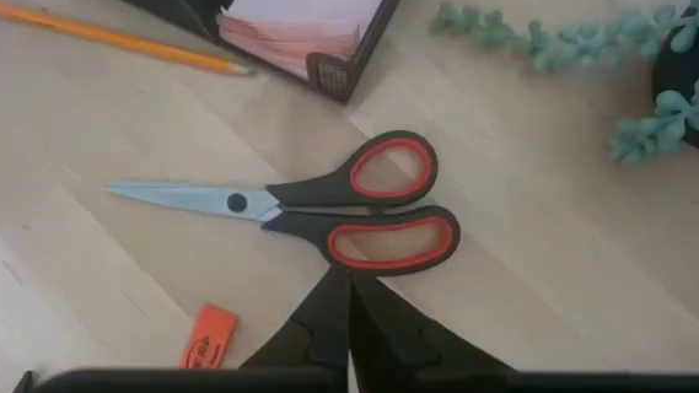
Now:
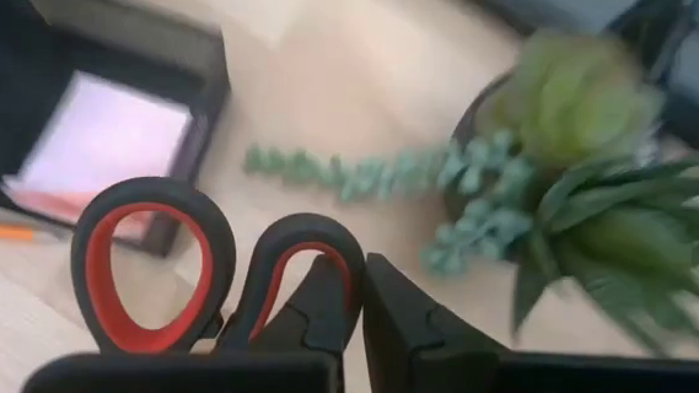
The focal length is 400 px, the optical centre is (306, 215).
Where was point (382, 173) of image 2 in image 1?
[590, 41]
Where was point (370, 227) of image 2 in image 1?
[556, 104]
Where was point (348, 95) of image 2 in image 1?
out of view
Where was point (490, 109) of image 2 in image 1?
out of view
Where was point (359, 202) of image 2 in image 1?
[550, 73]
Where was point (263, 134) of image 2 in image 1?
out of view
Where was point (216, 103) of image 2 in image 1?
out of view
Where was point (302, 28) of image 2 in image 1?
out of view
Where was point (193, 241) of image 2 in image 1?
[372, 93]
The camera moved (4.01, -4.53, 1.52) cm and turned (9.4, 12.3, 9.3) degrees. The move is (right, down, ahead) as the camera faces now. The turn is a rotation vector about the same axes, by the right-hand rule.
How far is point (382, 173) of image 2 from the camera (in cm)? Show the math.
Match in image 1: (590, 41)
Lens distortion: small
Corrected for the turn = (590, 41) rotated by (-9.4, -12.3, -9.3) degrees = (444, 98)
Shift in y = 98 - 173 = -75 px
Pixels from centre = 98 - 215 = -117 px
Depth = (focal length * move down - pixels from centre * move ahead) / shift = (400 * (-4.53) - (-117) * 1.52) / (-75) = (-1812 - (-177.84)) / (-75) = -1634.16 / (-75) = 21.8 cm
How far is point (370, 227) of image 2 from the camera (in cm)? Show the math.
Match in image 1: (556, 104)
Lens distortion: small
Corrected for the turn = (556, 104) rotated by (-9.4, -12.3, -9.3) degrees = (430, 152)
Shift in y = 152 - 227 = -75 px
Pixels from centre = 152 - 215 = -63 px
Depth = (focal length * move down - pixels from centre * move ahead) / shift = (400 * (-4.53) - (-63) * 1.52) / (-75) = (-1812 - (-95.76)) / (-75) = -1716.24 / (-75) = 22.9 cm
